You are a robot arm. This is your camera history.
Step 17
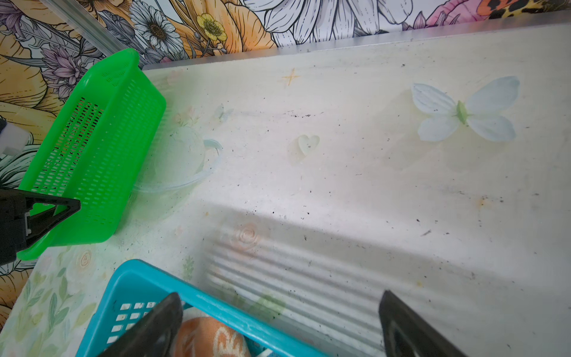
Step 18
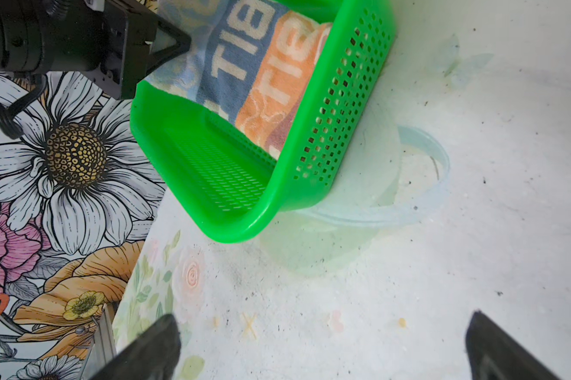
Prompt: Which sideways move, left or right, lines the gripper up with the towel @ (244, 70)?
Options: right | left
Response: left

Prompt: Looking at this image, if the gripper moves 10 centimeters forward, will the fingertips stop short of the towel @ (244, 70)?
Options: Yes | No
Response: Yes

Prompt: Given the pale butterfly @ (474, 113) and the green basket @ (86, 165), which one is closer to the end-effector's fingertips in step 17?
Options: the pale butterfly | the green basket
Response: the pale butterfly

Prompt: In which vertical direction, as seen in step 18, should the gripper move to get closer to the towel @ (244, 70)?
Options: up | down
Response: up

